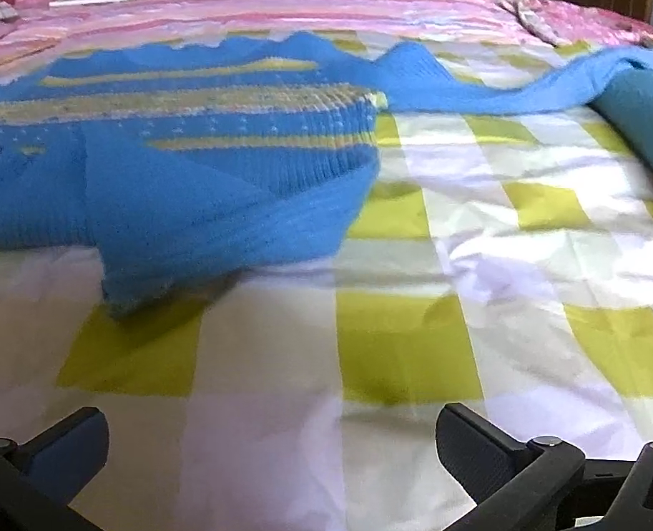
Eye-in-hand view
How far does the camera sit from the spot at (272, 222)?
234mm or so.
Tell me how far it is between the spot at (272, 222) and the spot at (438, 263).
approx 84mm
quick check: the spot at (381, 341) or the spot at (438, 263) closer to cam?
The spot at (381, 341) sits closer.
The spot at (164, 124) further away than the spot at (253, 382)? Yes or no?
Yes
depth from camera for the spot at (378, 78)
Roughly 417mm.
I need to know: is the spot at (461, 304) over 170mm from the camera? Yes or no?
Yes
